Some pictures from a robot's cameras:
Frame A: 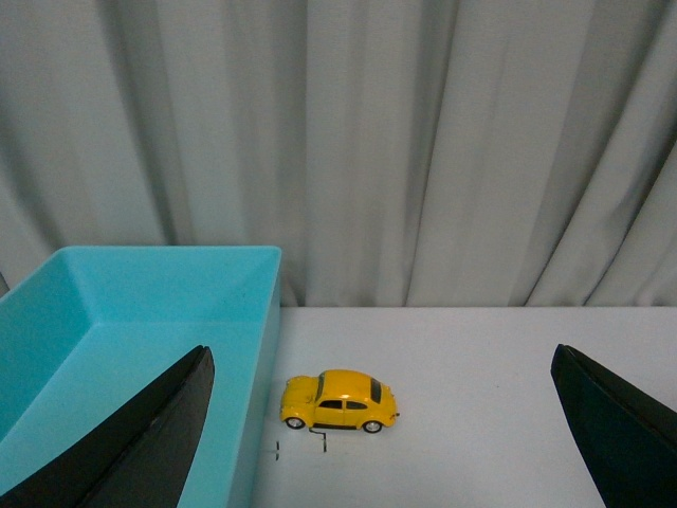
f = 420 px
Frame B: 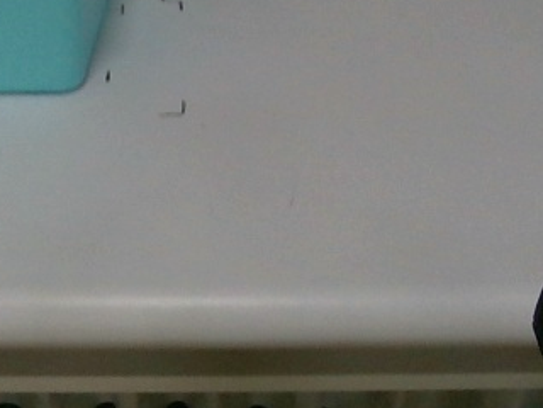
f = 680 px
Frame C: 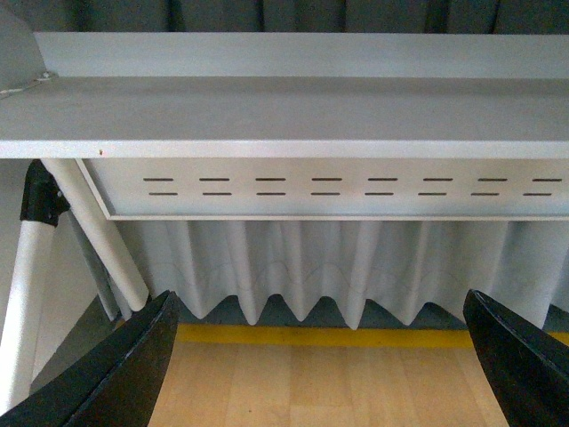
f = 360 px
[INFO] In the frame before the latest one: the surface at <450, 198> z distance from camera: 33.0cm
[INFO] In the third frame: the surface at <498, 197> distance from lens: 55.8cm
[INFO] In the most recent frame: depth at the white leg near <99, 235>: 56.5cm
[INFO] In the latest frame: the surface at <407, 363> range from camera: 74.4cm
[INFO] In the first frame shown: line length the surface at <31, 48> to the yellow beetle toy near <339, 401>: 40.1cm
